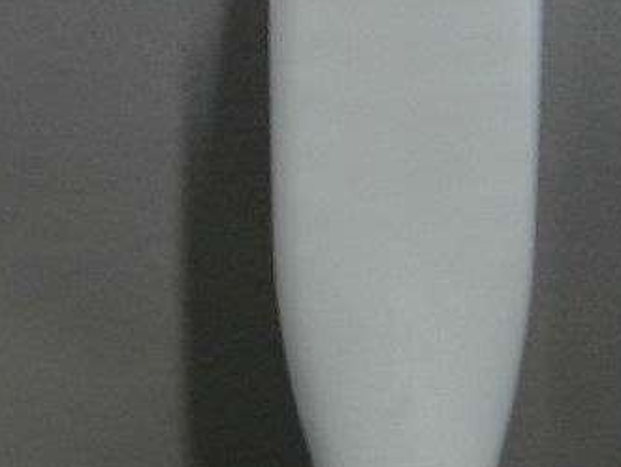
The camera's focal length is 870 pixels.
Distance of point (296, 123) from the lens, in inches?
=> Approximately 4.7 inches
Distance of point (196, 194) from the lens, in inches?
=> Approximately 9.3 inches
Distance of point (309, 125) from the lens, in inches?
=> Approximately 4.6 inches
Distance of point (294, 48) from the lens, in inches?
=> Approximately 4.6 inches
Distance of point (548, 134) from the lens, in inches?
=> Approximately 9.2 inches
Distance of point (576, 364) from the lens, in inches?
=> Approximately 9.4 inches
